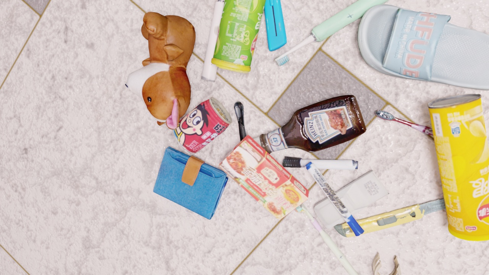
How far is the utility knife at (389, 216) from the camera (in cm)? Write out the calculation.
Opposite edges: (337, 232), (444, 204)
Actual size across the line of sight ≈ 19.1 cm
Size in the image = √((444 − 337)² + (232 − 204)²) = 111 px
Focal length ≈ 350 px
Distance from the camera = focal length × actual size ÷ size in the image = 350 × 19.1 ÷ 111 = 60.2 cm
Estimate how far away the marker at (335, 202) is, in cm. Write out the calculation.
Opposite edges: (308, 163), (360, 234)
Actual size across the line of sight ≈ 15.1 cm
Size in the image = √((360 − 308)² + (234 − 163)²) = 88 px
Distance from the camera = focal length × actual size ÷ size in the image = 350 × 15.1 ÷ 88 = 60.1 cm
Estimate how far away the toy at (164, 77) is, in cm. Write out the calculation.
Opposite edges: (185, 19), (158, 124)
Actual size across the line of sight ≈ 19.4 cm
Size in the image = √((185 − 158)² + (124 − 19)²) = 108 px
Distance from the camera = focal length × actual size ÷ size in the image = 350 × 19.4 ÷ 108 = 62.9 cm
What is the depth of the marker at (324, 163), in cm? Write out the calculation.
Opposite edges: (282, 162), (358, 165)
Actual size across the line of sight ≈ 13.4 cm
Size in the image = √((358 − 282)² + (165 − 162)²) = 76 px
Distance from the camera = focal length × actual size ÷ size in the image = 350 × 13.4 ÷ 76 = 61.7 cm
